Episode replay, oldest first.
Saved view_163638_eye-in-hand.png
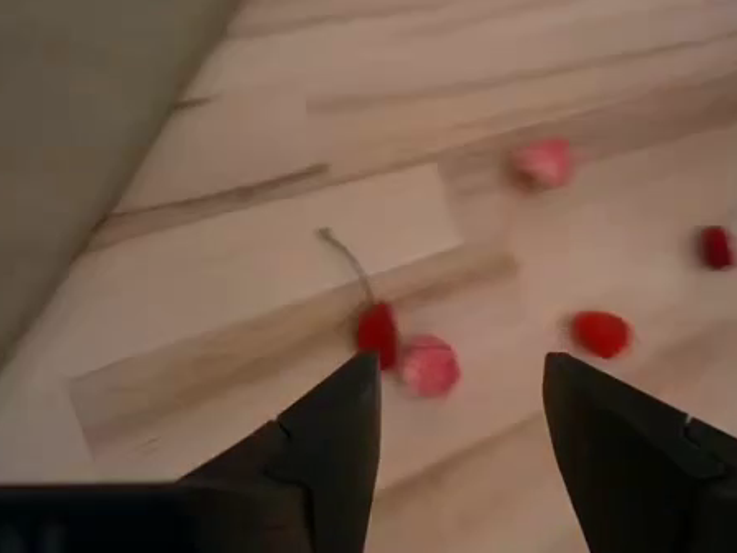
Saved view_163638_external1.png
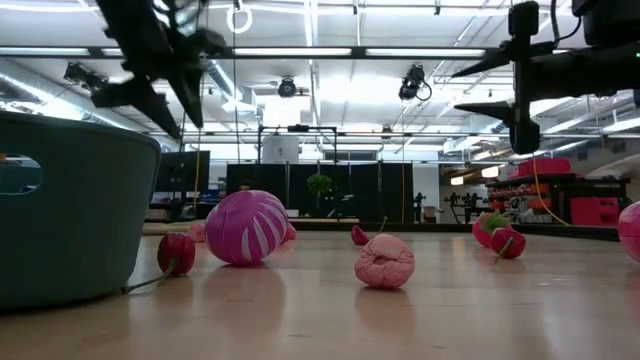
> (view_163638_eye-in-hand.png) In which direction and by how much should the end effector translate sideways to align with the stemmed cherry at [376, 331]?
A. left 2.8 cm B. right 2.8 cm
A
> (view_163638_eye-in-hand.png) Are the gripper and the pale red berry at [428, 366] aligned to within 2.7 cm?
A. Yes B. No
B
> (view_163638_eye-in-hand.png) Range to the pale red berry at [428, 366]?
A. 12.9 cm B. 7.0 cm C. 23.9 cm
C
